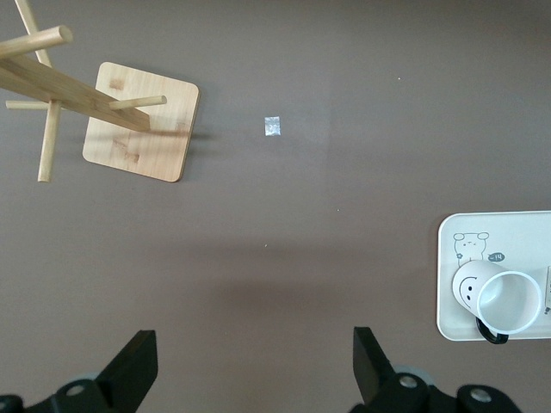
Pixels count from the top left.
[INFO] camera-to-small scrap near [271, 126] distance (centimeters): 54.0
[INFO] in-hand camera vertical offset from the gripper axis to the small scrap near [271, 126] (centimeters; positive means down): -16.5
